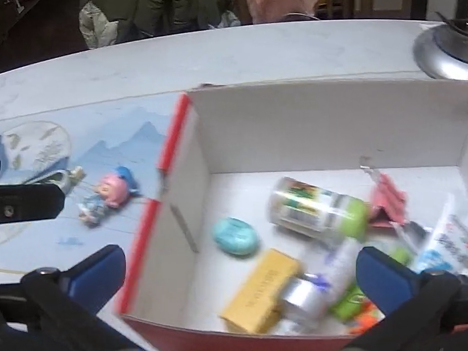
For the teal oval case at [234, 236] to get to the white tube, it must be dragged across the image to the right.
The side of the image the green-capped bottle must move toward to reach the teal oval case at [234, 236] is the left.
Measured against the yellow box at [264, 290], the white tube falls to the right in the image.
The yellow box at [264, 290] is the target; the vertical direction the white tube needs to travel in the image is down.
